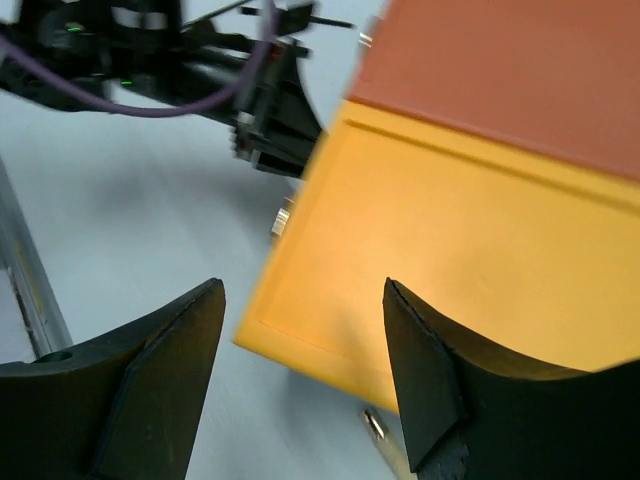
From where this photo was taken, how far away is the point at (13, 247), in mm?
495

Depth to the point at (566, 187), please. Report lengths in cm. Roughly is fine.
22

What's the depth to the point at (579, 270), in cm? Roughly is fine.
20

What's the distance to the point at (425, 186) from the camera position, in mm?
227

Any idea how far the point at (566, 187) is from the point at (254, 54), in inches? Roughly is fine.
10

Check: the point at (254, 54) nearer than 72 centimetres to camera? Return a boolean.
True

